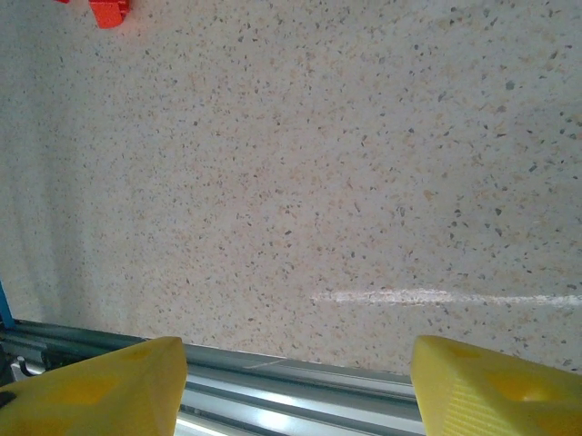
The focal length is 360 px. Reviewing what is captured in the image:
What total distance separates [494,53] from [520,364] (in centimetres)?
14.3

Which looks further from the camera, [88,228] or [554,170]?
[88,228]

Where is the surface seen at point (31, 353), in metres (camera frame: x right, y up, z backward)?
(-0.434, -0.220, -0.586)

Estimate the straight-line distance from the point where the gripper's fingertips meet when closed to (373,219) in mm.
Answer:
128

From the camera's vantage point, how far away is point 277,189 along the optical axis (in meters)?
0.240

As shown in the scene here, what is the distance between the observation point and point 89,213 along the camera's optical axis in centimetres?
38.7

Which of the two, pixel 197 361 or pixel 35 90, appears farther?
pixel 35 90

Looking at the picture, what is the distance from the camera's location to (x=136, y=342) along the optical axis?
39.3 centimetres

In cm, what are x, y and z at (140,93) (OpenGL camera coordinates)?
(-12.7, 10.8, -29.7)

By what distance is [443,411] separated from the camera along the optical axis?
7.5cm

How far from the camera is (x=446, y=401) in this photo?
0.073m

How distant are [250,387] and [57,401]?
261 millimetres

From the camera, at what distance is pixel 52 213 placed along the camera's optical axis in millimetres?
437

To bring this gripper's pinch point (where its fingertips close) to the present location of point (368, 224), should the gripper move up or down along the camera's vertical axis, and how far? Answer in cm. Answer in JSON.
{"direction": "up", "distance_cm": 3.3}

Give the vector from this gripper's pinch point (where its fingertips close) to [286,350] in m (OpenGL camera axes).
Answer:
(-0.006, -0.063, -0.175)

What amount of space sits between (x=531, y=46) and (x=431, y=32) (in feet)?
0.142

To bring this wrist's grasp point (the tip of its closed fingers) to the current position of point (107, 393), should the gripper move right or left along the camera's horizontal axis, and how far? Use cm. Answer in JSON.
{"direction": "left", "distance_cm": 3.4}

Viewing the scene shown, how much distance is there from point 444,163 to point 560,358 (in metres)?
0.109

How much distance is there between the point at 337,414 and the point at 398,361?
0.073 metres

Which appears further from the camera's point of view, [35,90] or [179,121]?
[35,90]

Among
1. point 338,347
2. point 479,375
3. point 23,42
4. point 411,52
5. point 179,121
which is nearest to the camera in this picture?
point 479,375

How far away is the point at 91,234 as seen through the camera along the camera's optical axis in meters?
0.394

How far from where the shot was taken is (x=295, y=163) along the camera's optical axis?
228 millimetres

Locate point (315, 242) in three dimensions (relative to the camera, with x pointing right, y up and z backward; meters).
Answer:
(0.015, -0.013, -0.233)

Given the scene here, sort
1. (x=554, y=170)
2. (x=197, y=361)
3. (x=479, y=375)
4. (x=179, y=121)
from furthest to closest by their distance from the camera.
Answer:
(x=197, y=361) > (x=179, y=121) > (x=554, y=170) > (x=479, y=375)

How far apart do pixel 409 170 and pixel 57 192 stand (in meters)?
0.409

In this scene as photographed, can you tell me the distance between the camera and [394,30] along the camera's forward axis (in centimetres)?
17.8
